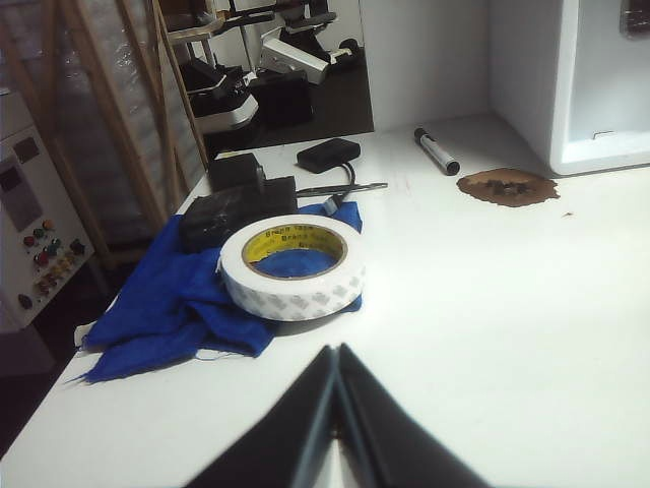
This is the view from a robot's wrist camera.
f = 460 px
So how far away from us is the surface at (42, 208) in this picture? Tell me briefly.
Answer: It's about 158.6 cm away.
So how far away from us is the tape roll located at (293, 266) in this picture? Tell me briefly.
Answer: It's about 35.4 cm away.
So how far away from us is the surface at (496, 199) in this picture? Tell me briefly.
Answer: It's about 45.4 cm away.
So how far away from us is the surface at (319, 295) in this picture? Tell me briefly.
Answer: It's about 31.3 cm away.
So how far away from us is the surface at (482, 198) in this picture? Tell me briefly.
Answer: It's about 46.0 cm away.
